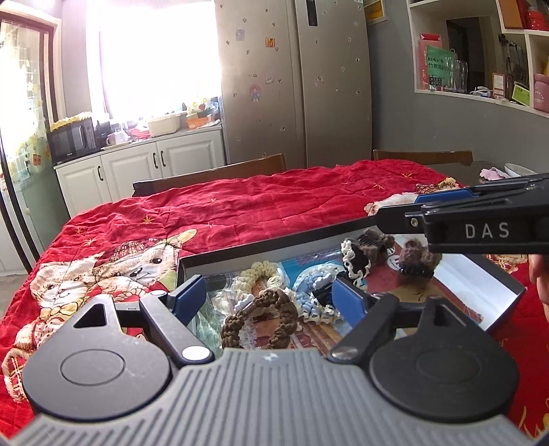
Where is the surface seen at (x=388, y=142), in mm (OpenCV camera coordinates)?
(725, -474, 1434)

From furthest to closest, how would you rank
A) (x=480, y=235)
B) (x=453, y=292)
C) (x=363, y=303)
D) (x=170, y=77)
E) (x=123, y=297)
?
(x=170, y=77), (x=123, y=297), (x=453, y=292), (x=363, y=303), (x=480, y=235)

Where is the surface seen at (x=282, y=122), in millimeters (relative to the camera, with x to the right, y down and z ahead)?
(55, -527, 1346)

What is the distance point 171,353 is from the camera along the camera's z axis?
0.198 ft

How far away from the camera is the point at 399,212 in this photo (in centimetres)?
14.7

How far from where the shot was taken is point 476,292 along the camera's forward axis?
210 mm

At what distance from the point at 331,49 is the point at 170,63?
4.345 feet

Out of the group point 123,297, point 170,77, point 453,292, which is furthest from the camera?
point 170,77

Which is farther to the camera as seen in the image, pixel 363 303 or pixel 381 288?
pixel 381 288

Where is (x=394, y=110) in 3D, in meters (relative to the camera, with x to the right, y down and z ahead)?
(0.726, -0.644, 1.303)

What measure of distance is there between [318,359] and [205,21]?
2.337m

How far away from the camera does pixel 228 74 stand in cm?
117.0

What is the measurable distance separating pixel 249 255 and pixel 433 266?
0.198m

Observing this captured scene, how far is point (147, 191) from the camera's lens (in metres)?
0.670

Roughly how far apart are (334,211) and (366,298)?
0.319 meters

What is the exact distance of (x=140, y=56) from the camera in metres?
1.622

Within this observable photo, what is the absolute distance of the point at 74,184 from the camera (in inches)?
58.95

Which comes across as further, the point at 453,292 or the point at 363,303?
the point at 453,292

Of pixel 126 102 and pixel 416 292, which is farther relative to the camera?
pixel 126 102

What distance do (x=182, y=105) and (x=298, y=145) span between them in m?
1.099

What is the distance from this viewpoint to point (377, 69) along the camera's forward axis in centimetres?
131.5

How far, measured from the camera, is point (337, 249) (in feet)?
1.017

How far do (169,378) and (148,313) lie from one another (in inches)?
1.56
